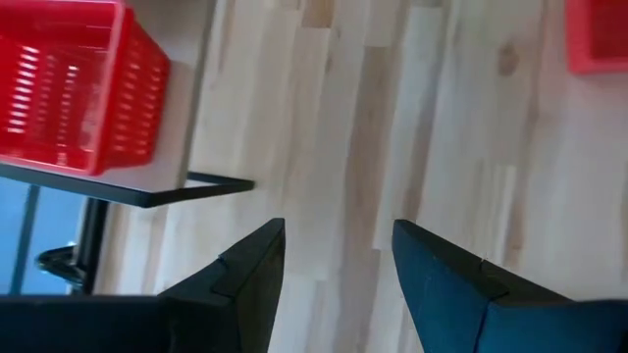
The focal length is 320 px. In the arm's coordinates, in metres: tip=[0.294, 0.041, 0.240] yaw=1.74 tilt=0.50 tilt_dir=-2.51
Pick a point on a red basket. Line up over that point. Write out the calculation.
Red basket: pixel (85, 65)
Spot straight below the gripper: (381, 217)
Error right in the picture ≈ -0.243 m
Error up in the picture ≈ 0.136 m
Picture right, in the arm's axes = (cos(yaw), sin(yaw)) = (cos(1.74), sin(1.74)) = (-0.168, 0.986)
Picture up, in the arm's axes = (-sin(yaw), cos(yaw)) = (-0.986, -0.168)
Move = error right × picture right + error up × picture up = -0.243 × (-0.168, 0.986) + 0.136 × (-0.986, -0.168) = (-0.093, -0.262) m
New position = tip + move = (0.294, 0.041) + (-0.093, -0.262) = (0.201, -0.221) m
Length of the move = √((-0.093)² + (-0.262)²) = 0.278 m
Lined up before moving (within 0.02 m)? 0.278 ≥ 0.02, so no
